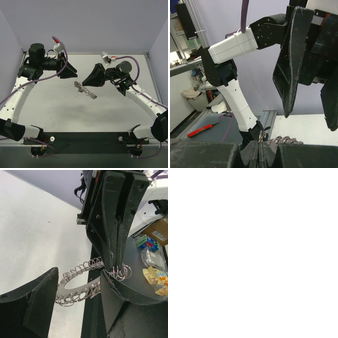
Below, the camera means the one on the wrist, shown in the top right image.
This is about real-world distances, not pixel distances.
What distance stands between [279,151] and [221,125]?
80.2cm

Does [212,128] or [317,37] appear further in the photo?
[212,128]

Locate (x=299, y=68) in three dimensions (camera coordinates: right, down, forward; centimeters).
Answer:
(4.8, -1.6, 14.4)

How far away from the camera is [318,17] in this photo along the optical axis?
0.516 feet

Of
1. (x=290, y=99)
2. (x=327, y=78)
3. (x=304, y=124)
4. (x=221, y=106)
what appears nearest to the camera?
(x=290, y=99)

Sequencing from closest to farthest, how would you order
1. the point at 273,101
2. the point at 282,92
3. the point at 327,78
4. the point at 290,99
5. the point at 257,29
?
the point at 290,99
the point at 282,92
the point at 327,78
the point at 257,29
the point at 273,101

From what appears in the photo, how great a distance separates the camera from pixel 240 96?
48.7cm

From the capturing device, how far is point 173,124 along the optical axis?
2262mm

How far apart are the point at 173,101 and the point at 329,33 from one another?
255.9 centimetres

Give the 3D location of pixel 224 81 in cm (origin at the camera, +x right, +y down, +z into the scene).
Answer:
(-9.3, -0.6, 44.3)

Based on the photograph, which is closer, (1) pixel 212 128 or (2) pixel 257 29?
(2) pixel 257 29

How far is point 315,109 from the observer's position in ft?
2.471

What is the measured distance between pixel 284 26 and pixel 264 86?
0.557m

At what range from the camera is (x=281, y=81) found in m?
0.175

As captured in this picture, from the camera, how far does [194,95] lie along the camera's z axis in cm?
237.6

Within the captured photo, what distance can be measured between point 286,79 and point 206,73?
34.2 centimetres

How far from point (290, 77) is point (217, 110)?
85.1 cm

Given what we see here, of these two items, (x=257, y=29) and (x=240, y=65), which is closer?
(x=257, y=29)

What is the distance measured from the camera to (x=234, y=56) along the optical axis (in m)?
0.374

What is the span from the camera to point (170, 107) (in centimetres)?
223.5

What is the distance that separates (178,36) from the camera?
99.24 inches

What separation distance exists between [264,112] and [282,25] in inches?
25.01

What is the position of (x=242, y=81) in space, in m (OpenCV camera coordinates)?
(-0.071, -0.014, 0.821)
